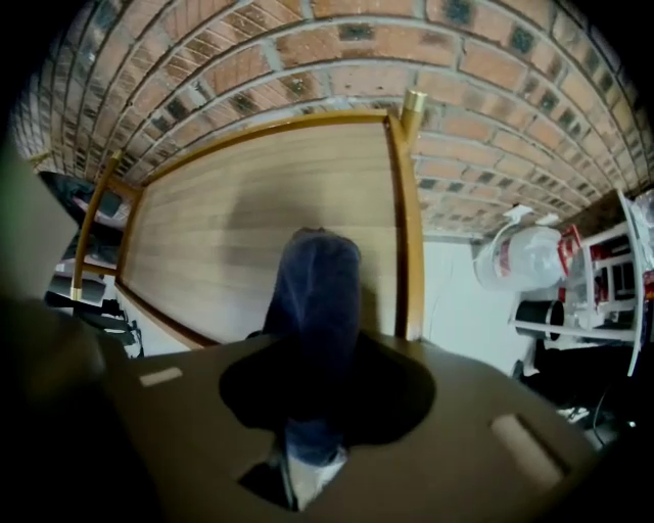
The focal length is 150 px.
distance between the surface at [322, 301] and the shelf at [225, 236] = 14 cm
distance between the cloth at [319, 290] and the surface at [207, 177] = 25 cm
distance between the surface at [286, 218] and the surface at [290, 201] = 2 cm
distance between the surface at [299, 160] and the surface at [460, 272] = 91 cm
